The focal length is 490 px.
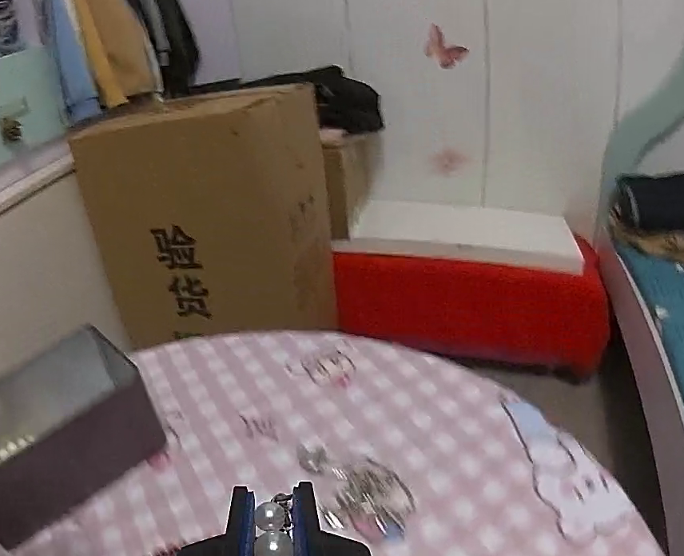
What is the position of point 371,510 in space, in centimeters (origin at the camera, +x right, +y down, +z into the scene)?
(2.0, 13.1, 26.0)

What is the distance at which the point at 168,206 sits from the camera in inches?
36.11

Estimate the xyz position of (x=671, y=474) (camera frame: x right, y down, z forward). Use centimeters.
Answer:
(60.2, 29.8, 68.4)

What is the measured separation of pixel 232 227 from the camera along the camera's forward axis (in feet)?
2.998

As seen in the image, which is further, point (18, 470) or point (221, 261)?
point (221, 261)

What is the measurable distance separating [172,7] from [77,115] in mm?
478

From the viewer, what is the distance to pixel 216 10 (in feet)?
4.293

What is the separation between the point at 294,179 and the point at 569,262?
736 mm

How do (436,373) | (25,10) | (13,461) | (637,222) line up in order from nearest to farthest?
(13,461) → (436,373) → (25,10) → (637,222)

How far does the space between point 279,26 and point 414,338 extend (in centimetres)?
100.6

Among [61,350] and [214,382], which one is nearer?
[61,350]

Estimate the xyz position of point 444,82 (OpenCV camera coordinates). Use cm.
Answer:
(31.0, -58.1, 135.8)

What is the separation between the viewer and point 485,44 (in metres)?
1.270

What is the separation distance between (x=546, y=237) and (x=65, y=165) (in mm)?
1217

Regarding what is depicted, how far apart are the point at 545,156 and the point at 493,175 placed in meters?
0.178

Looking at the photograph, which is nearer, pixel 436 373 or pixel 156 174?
pixel 436 373

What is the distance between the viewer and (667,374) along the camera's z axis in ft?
2.617

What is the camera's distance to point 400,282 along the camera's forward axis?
1.300 metres

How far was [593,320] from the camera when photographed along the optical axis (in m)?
1.207

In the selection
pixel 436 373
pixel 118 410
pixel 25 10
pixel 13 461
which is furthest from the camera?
pixel 25 10

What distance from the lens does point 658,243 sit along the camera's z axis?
3.650 ft

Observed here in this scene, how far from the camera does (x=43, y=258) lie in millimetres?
873

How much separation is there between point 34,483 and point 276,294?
2.463 ft
